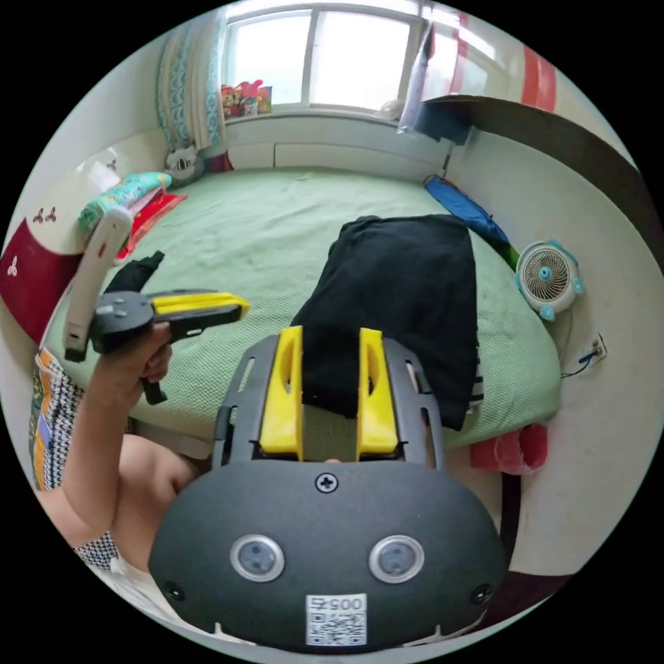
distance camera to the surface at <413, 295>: 11.3 inches
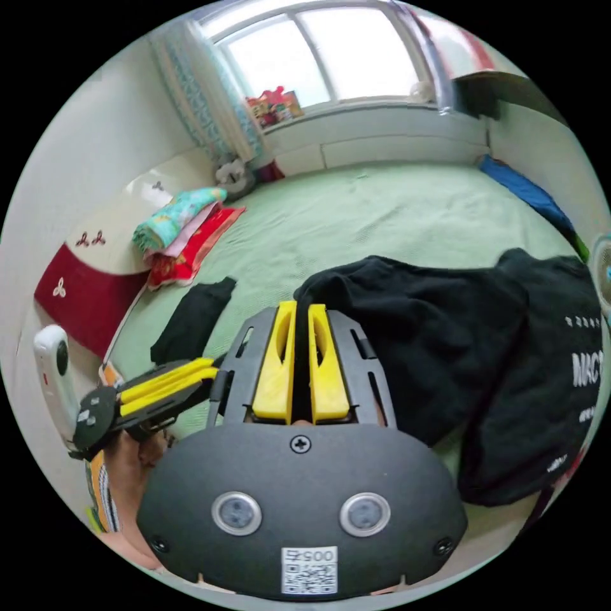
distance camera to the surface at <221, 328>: 17.5 inches
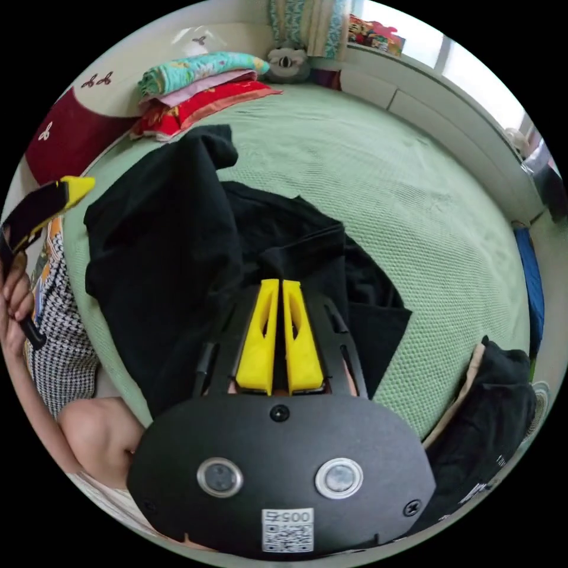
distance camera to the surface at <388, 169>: 11.7 inches
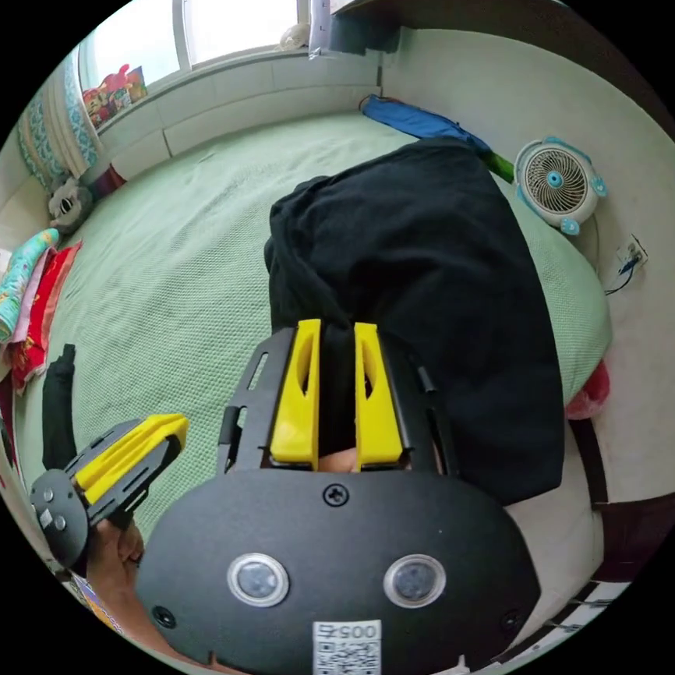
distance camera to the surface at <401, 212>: 7.5 inches
